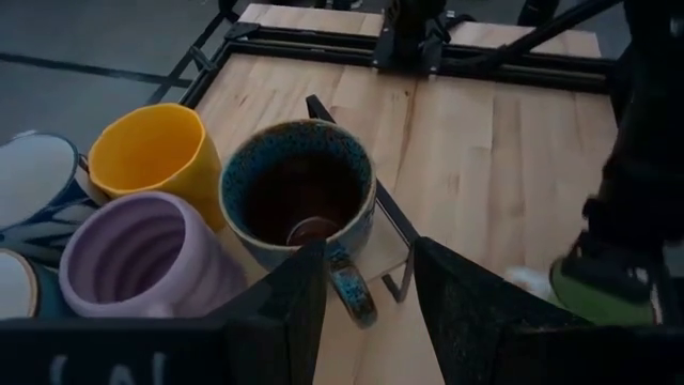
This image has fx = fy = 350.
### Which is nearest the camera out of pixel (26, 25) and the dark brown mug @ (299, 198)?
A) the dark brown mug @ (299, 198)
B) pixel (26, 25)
A

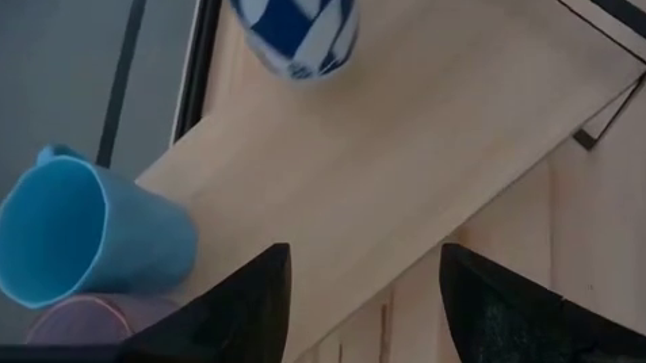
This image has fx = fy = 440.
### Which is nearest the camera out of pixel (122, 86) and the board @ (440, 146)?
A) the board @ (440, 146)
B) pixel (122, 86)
A

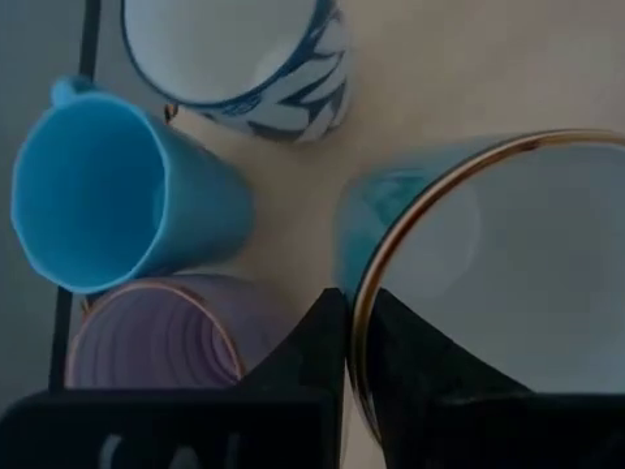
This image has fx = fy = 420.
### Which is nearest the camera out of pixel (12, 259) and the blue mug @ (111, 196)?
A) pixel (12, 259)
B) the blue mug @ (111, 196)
B

